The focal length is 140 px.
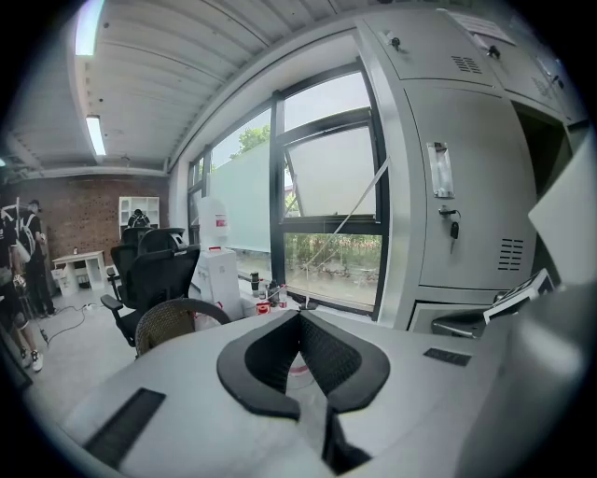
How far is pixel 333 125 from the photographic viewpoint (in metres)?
0.96

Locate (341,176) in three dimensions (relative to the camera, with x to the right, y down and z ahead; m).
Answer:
(0.349, -0.499, 1.038)

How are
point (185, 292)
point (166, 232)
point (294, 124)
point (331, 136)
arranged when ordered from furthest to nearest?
point (294, 124) > point (331, 136) > point (185, 292) > point (166, 232)

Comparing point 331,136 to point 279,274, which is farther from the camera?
point 279,274

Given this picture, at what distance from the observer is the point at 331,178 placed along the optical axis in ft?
3.56

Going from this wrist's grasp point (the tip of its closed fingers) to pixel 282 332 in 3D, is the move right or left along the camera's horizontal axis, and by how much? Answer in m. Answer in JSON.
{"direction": "left", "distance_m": 0.019}

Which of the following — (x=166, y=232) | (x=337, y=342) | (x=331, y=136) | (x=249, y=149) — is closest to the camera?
(x=337, y=342)

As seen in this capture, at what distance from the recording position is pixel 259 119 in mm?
1439

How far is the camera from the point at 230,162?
70.03 inches

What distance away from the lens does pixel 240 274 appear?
69.71 inches

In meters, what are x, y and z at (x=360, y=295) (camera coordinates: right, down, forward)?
(0.514, 0.459, 1.059)

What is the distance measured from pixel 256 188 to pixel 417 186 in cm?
156.3

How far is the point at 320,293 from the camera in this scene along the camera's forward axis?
4.128 ft

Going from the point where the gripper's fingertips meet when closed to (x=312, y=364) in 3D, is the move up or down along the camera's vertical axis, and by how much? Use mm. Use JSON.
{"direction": "down", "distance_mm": 38}

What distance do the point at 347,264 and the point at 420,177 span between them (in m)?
0.98

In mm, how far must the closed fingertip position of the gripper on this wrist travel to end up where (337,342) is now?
46

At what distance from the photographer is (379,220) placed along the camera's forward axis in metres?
0.88

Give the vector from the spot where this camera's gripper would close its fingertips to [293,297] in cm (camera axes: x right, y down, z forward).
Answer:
(-5.1, 50.2, 118.9)

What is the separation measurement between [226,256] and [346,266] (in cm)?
103.0

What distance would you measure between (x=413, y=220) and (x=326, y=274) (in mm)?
1066

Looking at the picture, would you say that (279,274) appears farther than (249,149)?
No

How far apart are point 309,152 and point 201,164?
244.9 cm

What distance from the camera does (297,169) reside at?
1.25 metres

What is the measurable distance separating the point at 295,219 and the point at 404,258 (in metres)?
1.02

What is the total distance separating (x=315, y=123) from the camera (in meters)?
1.02

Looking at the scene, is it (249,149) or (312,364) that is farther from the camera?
(249,149)

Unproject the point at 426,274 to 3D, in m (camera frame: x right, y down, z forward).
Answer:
(0.244, 0.067, 0.208)
